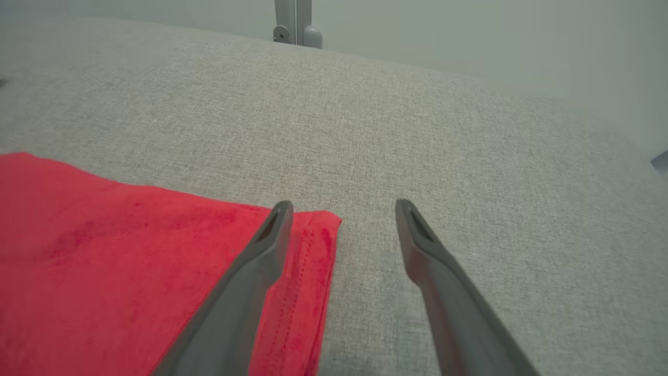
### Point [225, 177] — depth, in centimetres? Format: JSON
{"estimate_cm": 15.3}

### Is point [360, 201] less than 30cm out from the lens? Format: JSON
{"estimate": true}

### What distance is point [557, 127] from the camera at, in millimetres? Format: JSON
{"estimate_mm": 228}

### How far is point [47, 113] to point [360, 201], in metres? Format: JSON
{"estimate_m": 0.220}

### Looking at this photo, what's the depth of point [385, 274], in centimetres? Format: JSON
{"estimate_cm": 13.4}

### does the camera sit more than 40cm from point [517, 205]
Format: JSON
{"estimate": false}

